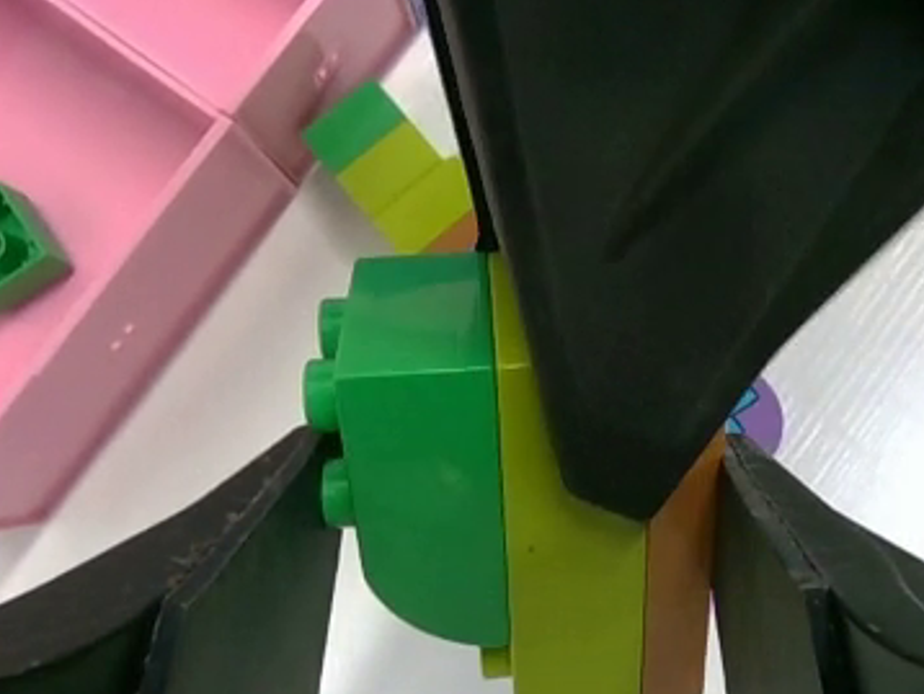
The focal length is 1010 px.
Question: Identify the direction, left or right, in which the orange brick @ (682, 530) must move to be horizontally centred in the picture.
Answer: left

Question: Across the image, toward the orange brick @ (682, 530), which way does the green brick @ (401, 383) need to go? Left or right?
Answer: right

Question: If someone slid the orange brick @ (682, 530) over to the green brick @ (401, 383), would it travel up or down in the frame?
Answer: up

